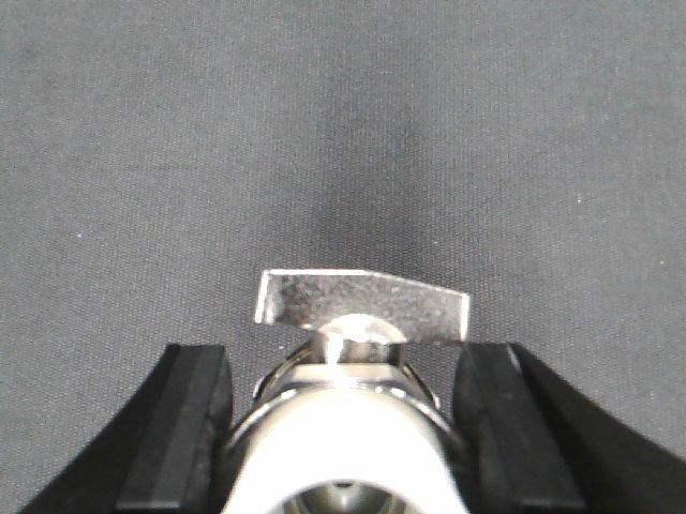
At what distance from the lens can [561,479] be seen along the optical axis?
7.4 cm

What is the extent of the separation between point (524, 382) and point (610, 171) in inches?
8.84

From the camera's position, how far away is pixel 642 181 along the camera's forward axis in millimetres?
281

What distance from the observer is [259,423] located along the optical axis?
0.298ft

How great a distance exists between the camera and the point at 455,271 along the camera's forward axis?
0.896 ft

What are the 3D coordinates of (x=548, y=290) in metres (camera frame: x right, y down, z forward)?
(0.103, 0.025, 0.268)

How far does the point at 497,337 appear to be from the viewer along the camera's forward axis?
26.3 cm

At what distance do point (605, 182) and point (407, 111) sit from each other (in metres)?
0.111

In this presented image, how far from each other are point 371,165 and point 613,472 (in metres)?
0.238

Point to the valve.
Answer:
(343,451)

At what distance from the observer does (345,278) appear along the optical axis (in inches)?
4.10

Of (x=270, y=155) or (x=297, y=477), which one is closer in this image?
(x=297, y=477)

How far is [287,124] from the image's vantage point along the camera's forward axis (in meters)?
0.304

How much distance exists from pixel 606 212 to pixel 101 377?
27.4 cm

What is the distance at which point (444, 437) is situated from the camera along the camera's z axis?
92mm

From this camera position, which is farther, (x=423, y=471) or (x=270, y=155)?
(x=270, y=155)

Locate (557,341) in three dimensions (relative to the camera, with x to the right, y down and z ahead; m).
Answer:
(0.105, 0.050, 0.261)

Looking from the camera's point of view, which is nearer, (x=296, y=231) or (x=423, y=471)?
(x=423, y=471)
